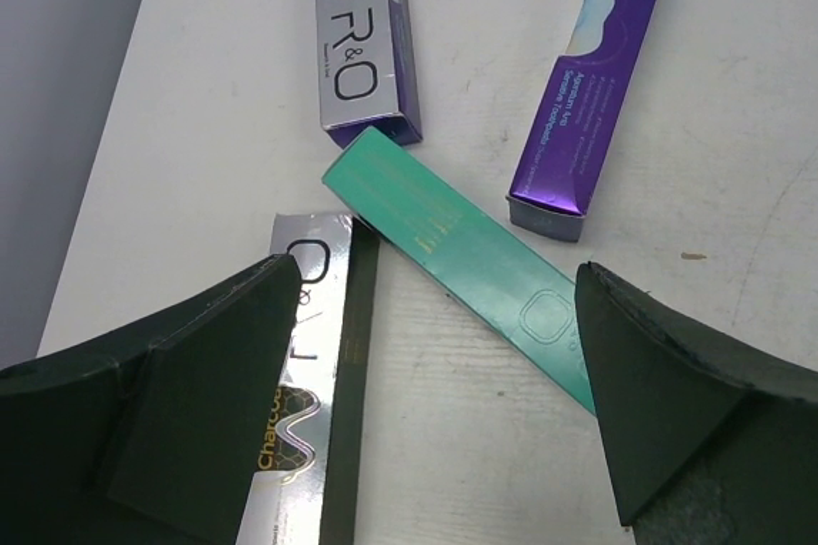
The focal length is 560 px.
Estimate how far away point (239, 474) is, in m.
0.11
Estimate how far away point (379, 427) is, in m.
0.30
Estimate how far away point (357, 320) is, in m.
0.29
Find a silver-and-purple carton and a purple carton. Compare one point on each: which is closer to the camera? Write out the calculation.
Silver-and-purple carton: at (366, 84), depth ~ 31.9 cm
Purple carton: at (566, 149), depth ~ 27.6 cm
Compare the depths: 27.6 < 31.9
Closer to the camera: purple carton
